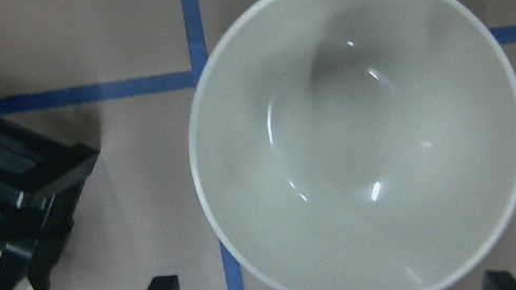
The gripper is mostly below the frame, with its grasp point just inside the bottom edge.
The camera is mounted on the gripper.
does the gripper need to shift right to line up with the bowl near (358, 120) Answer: Yes.
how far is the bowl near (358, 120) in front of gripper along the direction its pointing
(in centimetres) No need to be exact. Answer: 13 centimetres.
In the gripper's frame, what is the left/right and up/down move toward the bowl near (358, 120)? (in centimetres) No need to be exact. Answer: Right 3 centimetres, up 4 centimetres.
